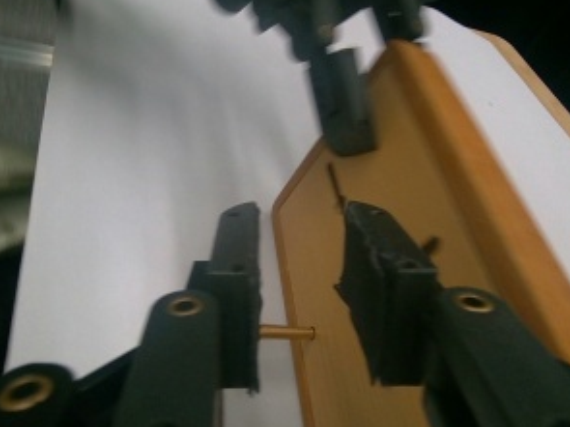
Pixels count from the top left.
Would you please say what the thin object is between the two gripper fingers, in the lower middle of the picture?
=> A brass-coloured peg
Compute the depth of the surface at (76,28) in camera coordinates. Report lengths in mm.
=> The camera is 276 mm from the surface at (76,28).
Work out how far the surface at (122,22) is from the brass peg near (288,331). Report lengths in mm.
=> Somewhere around 250 mm.
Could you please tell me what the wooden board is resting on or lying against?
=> The wooden board is on a white surface.
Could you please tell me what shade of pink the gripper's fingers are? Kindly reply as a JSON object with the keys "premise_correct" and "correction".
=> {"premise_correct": false, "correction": "The gripper's fingers are not pink; they are dark grey or black."}
In this image, is the surface at (68,277) over 300 mm away from the camera?
=> no
